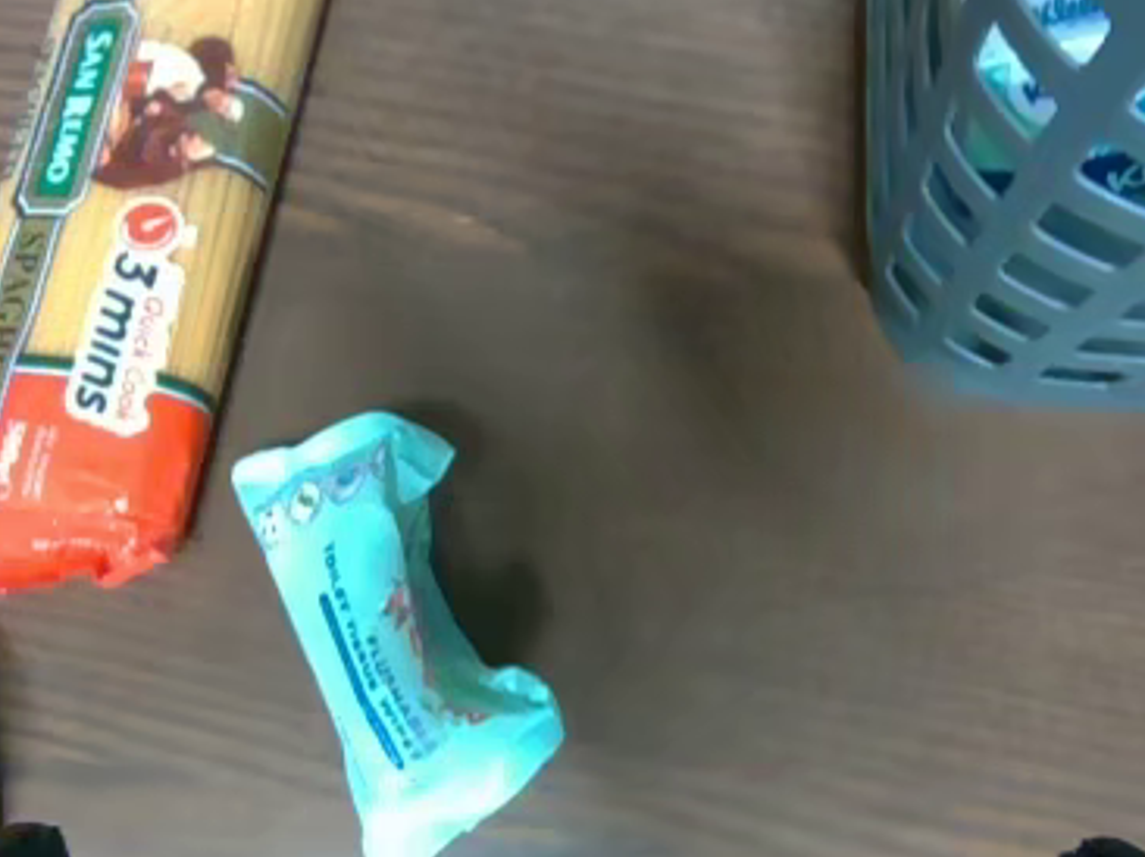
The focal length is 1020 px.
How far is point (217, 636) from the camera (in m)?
0.308
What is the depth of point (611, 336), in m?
0.331
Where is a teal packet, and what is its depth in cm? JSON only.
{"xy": [398, 639], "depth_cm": 24.9}
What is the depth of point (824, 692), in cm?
30.3
